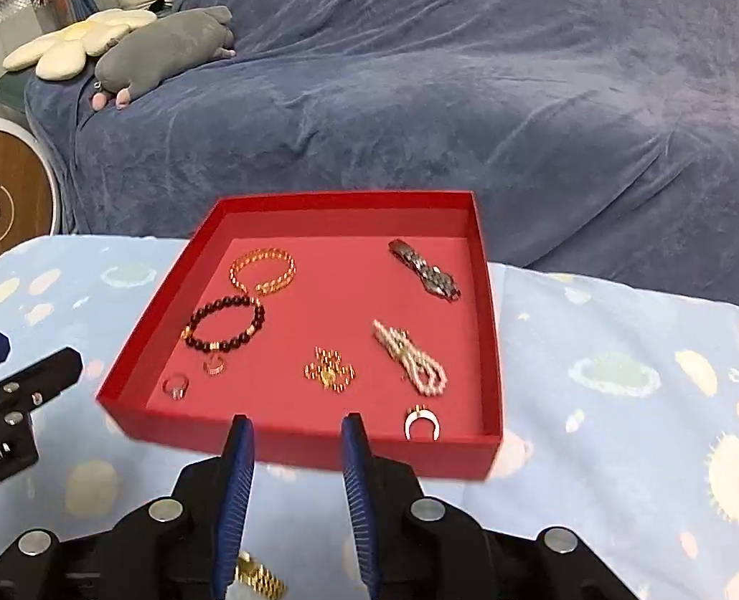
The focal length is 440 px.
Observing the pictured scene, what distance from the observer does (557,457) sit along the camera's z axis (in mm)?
238

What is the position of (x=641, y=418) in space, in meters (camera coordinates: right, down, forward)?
(0.185, 0.076, 0.247)

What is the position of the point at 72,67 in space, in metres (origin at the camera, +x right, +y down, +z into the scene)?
(-0.793, -0.669, 0.894)

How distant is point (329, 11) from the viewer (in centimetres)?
102.2

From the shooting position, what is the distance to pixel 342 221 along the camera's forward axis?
408mm

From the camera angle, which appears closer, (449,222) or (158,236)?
(449,222)

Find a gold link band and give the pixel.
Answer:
(258,578)

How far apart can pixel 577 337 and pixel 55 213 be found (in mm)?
1284

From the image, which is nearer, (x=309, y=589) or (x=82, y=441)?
(x=309, y=589)

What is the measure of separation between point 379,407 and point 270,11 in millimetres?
1323

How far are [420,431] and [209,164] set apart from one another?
82.0cm

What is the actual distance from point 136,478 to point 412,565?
0.25 meters

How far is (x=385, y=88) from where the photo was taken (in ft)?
2.53

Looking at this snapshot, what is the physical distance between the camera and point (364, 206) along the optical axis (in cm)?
39.5

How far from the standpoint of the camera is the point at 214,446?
0.24 meters

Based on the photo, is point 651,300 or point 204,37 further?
point 204,37

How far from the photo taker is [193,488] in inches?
3.20

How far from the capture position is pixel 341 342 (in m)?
0.32
